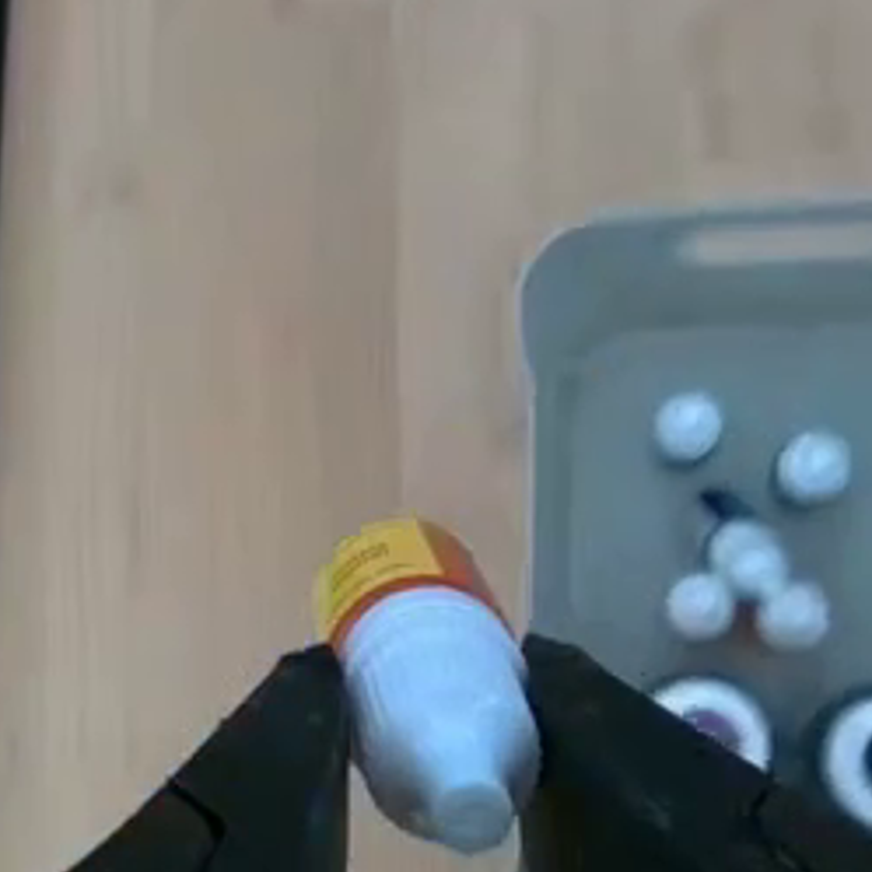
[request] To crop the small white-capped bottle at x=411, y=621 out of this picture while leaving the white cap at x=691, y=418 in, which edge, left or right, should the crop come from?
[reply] left
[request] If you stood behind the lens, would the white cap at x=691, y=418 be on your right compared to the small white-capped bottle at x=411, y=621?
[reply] yes
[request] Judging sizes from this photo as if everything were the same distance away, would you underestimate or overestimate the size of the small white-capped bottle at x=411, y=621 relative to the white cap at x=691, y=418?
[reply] overestimate
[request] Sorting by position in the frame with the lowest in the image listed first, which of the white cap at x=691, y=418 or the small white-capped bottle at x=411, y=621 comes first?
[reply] the small white-capped bottle
